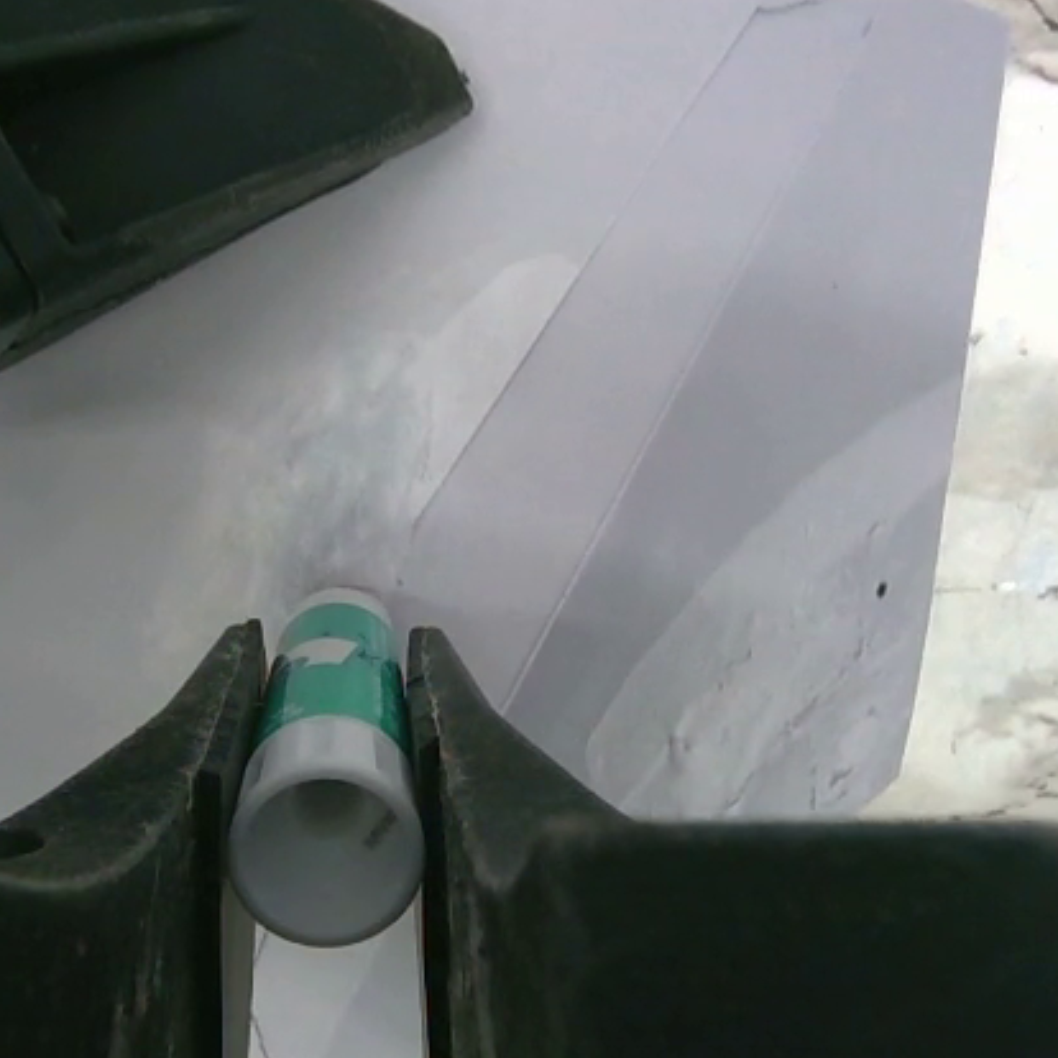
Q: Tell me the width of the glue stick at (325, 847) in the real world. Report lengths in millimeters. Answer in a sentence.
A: The real-world width of the glue stick at (325, 847) is close to 17 mm.
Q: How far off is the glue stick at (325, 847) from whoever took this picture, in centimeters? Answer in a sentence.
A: In camera coordinates, the glue stick at (325, 847) has a depth of 10.2 cm.
